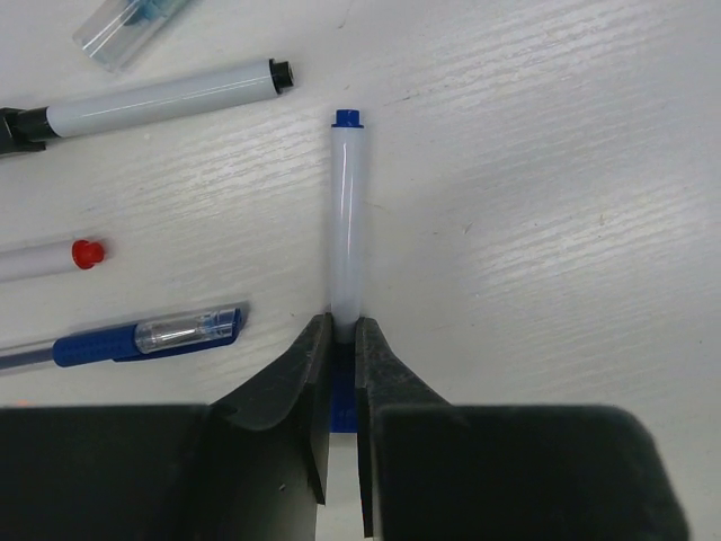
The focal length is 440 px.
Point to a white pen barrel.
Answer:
(346,214)

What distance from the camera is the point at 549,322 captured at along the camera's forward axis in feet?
0.490

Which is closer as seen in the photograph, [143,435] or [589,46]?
[143,435]

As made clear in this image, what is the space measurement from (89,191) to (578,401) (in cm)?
18.1

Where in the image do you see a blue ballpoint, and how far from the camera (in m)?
(147,337), 0.146 m

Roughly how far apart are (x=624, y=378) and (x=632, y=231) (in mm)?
53

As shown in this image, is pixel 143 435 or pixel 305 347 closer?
pixel 143 435

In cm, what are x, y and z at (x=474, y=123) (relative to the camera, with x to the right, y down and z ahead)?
(3.3, -4.6, 13.1)

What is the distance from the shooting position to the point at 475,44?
125 mm

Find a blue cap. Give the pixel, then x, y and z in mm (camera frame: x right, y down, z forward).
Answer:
(340,396), at (-8, 42, 155)

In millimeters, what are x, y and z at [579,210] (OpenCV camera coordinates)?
(68, -21, 138)

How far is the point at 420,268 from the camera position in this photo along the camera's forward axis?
144mm

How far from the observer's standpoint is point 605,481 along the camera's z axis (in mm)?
30

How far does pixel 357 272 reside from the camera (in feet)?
0.472

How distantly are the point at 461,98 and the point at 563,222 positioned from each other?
1.99 inches

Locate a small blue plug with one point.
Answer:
(348, 117)

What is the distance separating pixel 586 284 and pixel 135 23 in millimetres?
157

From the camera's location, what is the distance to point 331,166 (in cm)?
13.5

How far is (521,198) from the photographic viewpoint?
0.138 meters

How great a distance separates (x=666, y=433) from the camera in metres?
0.161

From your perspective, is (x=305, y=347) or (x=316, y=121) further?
(x=316, y=121)
